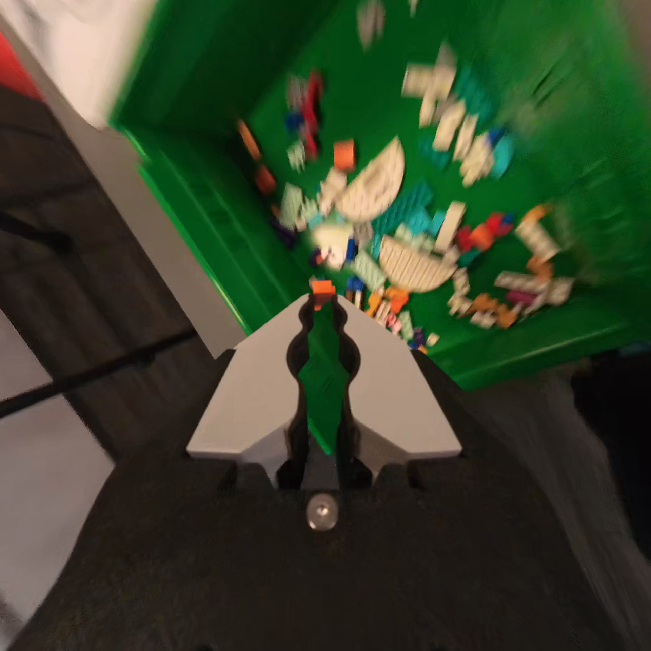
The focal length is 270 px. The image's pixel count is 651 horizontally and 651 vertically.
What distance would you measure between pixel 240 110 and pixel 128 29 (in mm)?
142

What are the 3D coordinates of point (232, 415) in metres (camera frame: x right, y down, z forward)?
(-0.025, 0.024, 0.072)

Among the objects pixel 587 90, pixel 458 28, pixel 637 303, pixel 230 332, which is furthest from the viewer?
pixel 230 332

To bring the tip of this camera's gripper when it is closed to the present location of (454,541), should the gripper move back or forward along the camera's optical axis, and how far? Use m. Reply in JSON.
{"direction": "back", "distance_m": 0.106}

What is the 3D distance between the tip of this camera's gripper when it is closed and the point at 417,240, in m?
0.115

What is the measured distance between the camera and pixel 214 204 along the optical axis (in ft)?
0.713

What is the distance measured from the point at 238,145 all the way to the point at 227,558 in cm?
29.4

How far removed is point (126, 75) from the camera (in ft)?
0.521

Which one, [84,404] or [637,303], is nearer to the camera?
[637,303]

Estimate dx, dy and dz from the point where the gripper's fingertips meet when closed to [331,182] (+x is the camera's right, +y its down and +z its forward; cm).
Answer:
(0.5, -10.6, 7.8)

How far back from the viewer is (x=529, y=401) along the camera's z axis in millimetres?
879

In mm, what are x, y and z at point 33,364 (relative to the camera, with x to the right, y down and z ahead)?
(-2024, 271, 1893)

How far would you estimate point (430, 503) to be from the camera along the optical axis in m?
0.051

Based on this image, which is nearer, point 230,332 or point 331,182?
point 331,182

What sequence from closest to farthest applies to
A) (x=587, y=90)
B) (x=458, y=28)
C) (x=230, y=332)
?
(x=587, y=90) < (x=458, y=28) < (x=230, y=332)

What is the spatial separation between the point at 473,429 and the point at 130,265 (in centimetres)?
165.6

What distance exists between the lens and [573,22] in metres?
0.098

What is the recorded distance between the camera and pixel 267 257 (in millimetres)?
240

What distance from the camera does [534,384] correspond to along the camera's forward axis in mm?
849

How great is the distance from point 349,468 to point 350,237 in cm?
18.9

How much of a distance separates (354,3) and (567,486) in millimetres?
1358

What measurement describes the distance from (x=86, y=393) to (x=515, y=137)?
254.6cm

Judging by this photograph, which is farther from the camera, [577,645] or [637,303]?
[637,303]

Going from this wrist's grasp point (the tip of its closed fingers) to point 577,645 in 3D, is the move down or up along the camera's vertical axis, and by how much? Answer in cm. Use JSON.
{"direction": "down", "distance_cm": 5.8}

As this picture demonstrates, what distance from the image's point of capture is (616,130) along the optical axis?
10.2 cm

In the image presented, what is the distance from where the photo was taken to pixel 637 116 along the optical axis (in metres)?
0.096

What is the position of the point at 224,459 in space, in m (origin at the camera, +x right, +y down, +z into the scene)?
(-0.023, 0.031, 0.063)
